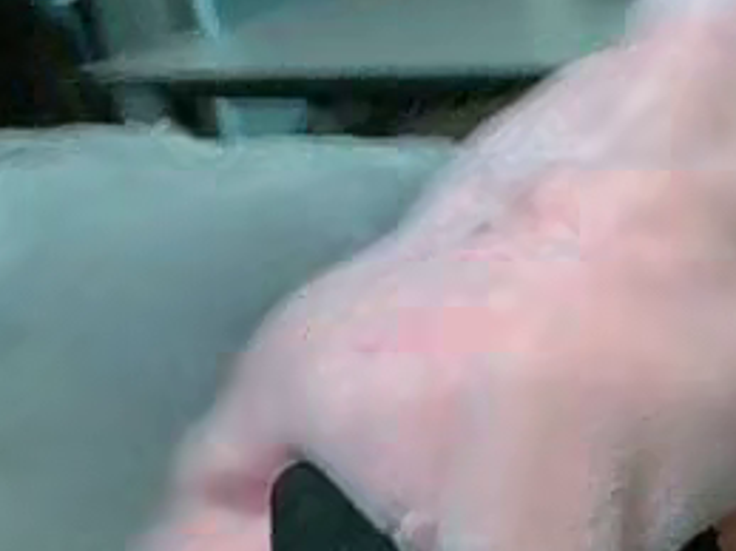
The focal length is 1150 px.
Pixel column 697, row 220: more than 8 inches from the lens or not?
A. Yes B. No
B
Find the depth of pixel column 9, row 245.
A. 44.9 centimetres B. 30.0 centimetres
A
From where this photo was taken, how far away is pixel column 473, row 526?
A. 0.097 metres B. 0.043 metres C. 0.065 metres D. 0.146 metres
C
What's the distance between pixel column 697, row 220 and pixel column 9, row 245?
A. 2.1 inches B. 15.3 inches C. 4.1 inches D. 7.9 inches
B
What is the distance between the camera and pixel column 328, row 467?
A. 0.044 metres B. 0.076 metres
B
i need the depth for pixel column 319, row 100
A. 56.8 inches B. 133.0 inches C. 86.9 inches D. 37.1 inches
D
